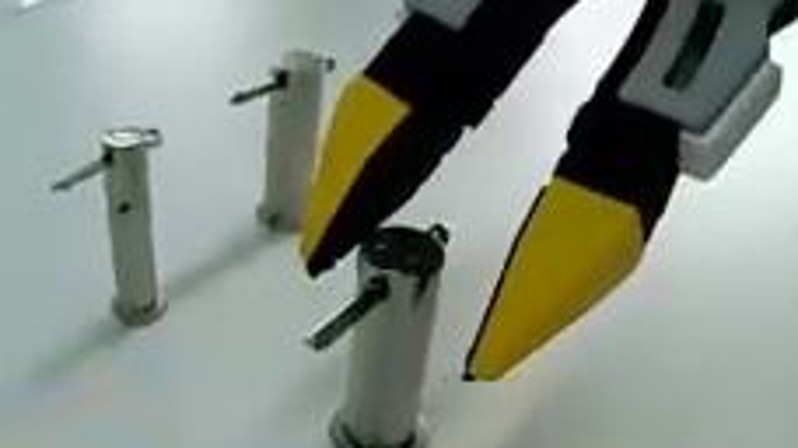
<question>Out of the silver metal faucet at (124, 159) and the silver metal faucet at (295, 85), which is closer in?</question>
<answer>The silver metal faucet at (124, 159).</answer>
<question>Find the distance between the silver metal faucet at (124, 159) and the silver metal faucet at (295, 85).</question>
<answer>7.4 cm.</answer>
